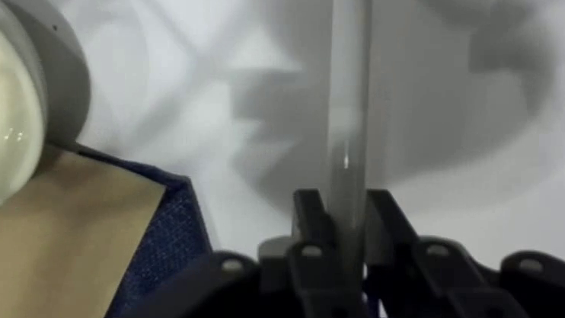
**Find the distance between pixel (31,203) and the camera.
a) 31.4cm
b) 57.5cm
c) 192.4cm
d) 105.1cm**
a

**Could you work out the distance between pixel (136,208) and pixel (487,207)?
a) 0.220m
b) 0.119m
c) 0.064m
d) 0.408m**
a

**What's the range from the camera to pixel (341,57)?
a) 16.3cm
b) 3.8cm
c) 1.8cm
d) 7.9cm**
a

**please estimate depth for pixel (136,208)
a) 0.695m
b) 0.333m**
b

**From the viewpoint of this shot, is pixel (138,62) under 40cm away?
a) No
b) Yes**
b

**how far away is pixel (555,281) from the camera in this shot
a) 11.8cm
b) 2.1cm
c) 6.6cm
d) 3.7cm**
a

